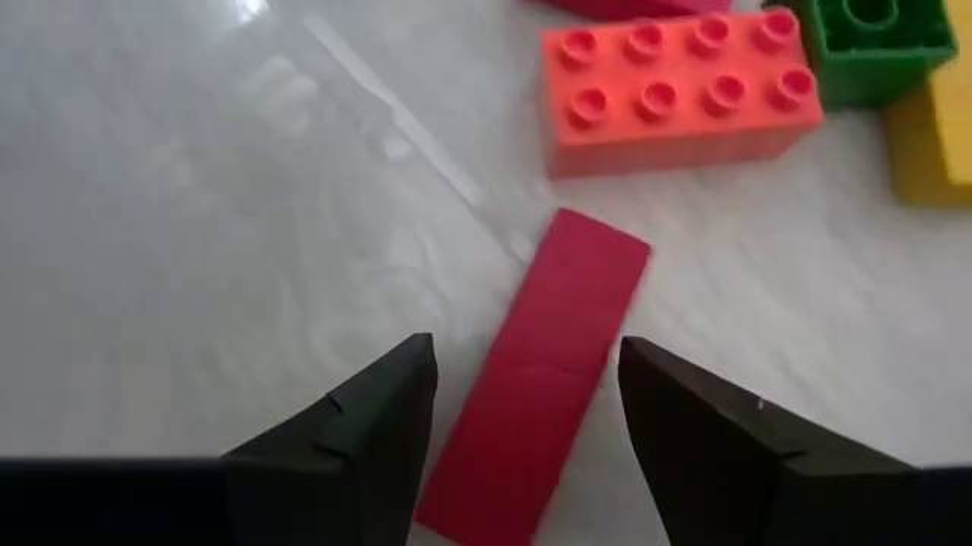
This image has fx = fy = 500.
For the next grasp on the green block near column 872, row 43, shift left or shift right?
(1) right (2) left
1
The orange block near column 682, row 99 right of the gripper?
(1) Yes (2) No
1
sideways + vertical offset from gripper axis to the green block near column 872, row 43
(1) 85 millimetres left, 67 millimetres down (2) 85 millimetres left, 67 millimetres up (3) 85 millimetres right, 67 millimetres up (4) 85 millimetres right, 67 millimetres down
3
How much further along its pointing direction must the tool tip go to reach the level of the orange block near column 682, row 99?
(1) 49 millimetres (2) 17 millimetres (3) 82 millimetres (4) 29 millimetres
4
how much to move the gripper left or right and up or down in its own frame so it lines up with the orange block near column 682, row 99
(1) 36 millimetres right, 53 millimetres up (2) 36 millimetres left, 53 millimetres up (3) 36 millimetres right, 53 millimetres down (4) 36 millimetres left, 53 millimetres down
1
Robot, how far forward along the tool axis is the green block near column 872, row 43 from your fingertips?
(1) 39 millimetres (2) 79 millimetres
1
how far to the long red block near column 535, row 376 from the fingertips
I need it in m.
0.005 metres
